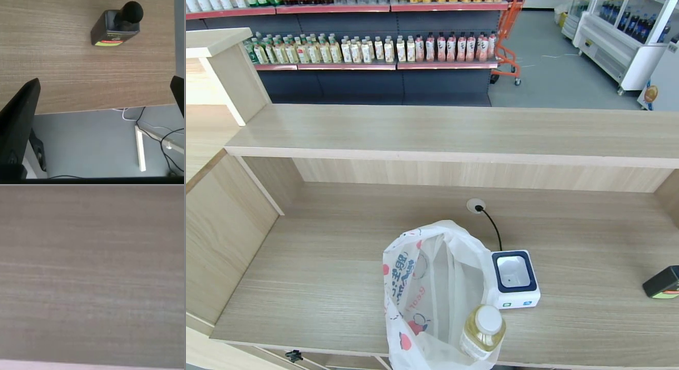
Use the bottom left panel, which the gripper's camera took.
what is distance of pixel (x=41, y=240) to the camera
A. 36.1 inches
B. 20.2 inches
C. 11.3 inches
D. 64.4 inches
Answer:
B
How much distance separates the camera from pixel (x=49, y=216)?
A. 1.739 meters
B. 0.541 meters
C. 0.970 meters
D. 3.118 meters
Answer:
B
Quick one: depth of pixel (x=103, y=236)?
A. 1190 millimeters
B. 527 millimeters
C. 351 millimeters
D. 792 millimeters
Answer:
B
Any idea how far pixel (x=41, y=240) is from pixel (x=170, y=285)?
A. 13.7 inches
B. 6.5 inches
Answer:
B
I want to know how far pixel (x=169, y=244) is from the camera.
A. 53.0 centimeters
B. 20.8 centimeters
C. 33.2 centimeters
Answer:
A
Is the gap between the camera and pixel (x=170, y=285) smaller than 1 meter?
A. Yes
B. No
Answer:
A
